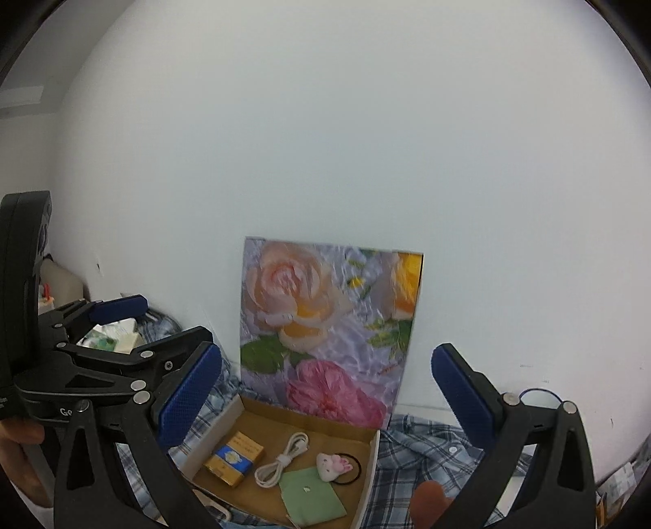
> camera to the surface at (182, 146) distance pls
443 mm
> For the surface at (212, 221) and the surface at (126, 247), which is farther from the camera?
the surface at (126, 247)
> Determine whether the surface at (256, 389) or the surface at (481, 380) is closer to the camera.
the surface at (481, 380)
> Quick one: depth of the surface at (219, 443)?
299 mm
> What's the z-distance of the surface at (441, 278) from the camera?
342 mm
